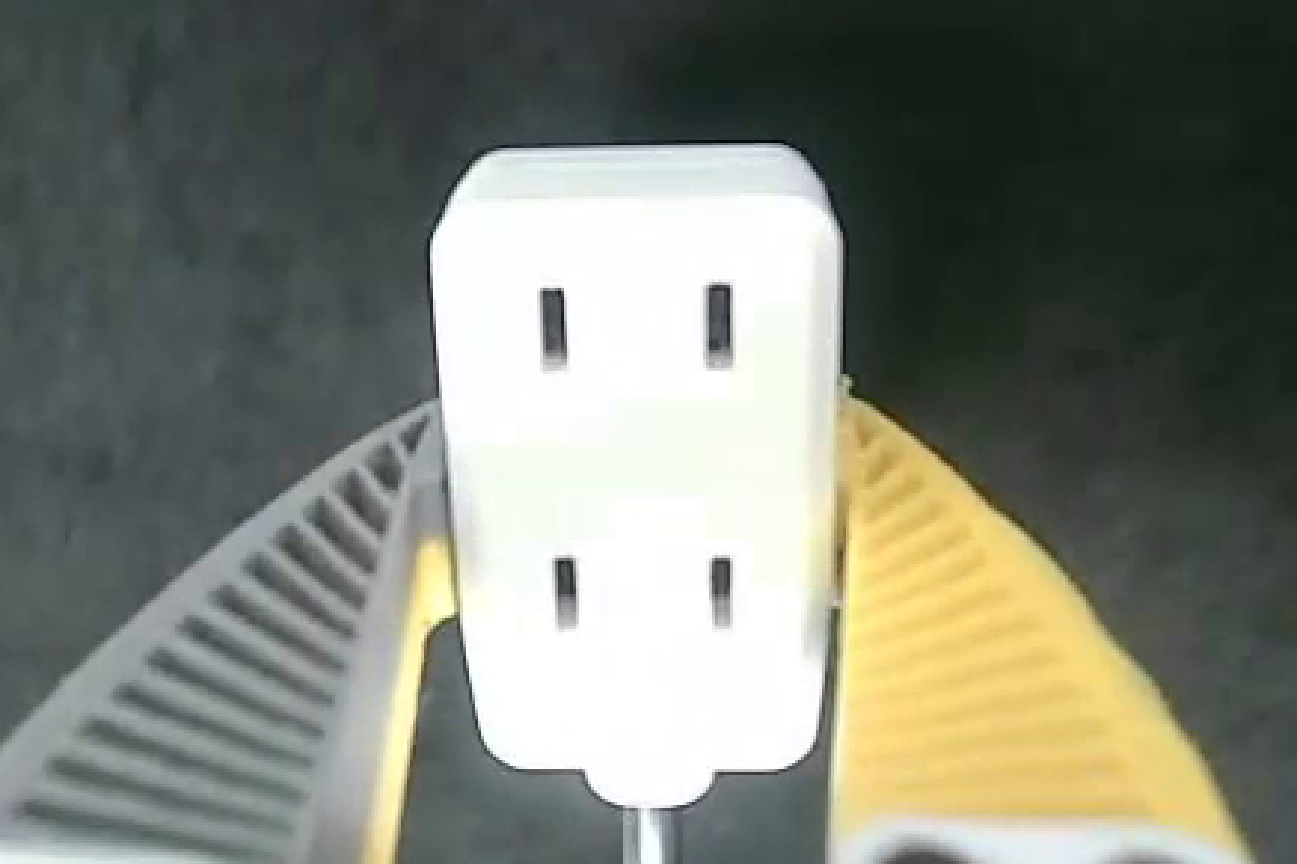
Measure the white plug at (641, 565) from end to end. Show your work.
True size ≈ 5.7 cm
Endpoints: (633, 151), (646, 804)
Size in the image = √((646 - 633)² + (804 - 151)²) = 653 px
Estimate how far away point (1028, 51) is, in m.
0.116
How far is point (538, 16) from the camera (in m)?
0.127
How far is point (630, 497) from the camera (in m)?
0.108
